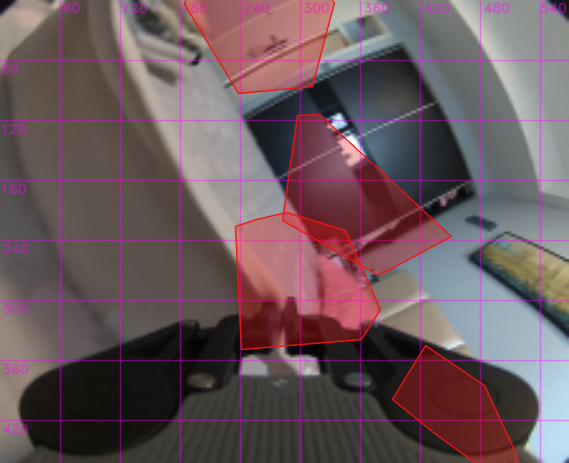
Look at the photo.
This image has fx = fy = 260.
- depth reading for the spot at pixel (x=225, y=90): 1.41 metres
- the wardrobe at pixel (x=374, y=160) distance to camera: 2.44 metres
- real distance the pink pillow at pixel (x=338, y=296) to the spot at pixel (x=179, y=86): 0.99 metres
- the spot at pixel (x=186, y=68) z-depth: 0.67 metres
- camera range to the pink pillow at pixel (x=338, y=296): 1.08 metres
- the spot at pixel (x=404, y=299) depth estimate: 1.46 metres
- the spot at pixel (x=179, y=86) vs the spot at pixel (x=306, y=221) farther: the spot at pixel (x=306, y=221)
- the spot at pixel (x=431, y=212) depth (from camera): 2.54 metres
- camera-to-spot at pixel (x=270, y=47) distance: 1.87 metres
